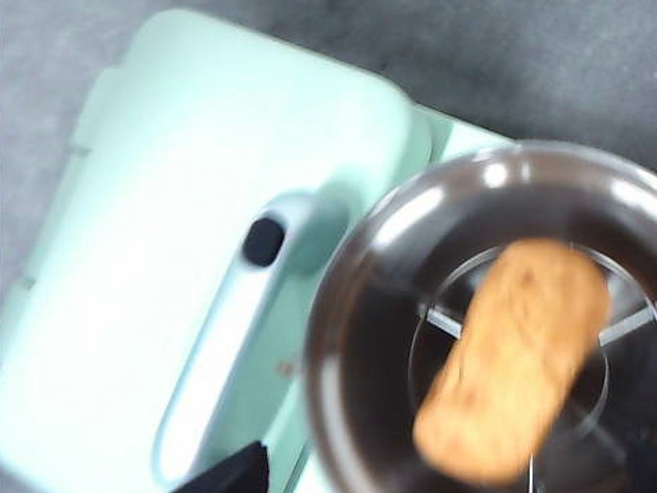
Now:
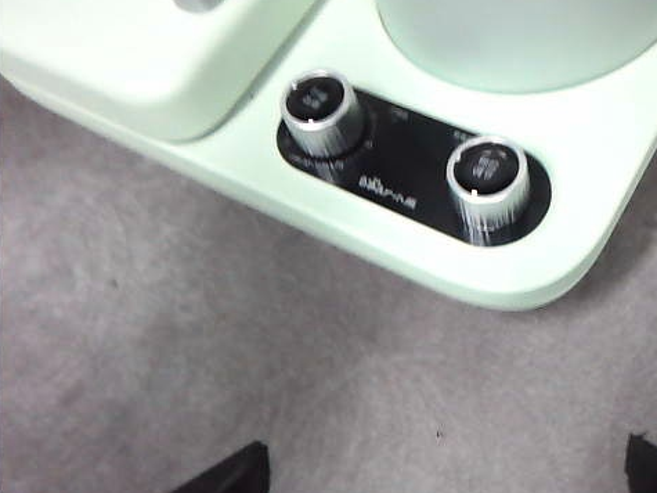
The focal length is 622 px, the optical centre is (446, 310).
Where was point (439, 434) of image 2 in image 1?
out of view
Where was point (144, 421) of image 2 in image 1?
out of view
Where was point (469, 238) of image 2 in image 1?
out of view
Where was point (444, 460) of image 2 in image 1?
out of view
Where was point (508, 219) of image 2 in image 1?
out of view
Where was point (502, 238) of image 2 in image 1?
out of view
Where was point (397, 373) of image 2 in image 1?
out of view
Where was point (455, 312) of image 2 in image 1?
out of view
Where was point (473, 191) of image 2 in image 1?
out of view
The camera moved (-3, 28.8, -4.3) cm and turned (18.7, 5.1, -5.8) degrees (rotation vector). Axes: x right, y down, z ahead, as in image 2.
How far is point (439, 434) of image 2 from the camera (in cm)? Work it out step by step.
In image 1: out of view, so can't triangulate
Depth ≈ 28.6 cm
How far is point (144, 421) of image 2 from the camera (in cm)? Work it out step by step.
In image 1: out of view, so can't triangulate
Depth ≈ 31.0 cm
